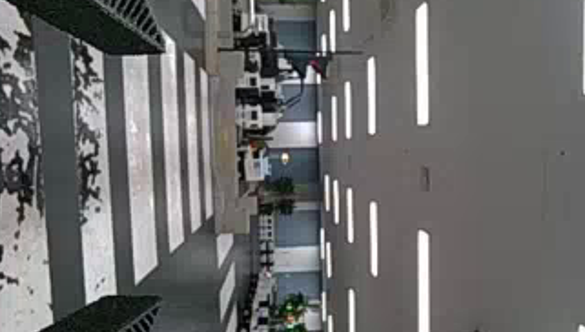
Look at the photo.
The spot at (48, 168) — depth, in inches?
81.6
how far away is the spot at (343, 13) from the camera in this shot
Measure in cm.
911.7
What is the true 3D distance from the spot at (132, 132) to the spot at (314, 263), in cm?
1415.7
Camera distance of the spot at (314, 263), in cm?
1650.1
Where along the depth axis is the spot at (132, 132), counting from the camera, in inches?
126.8
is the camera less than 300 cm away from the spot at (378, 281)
No.
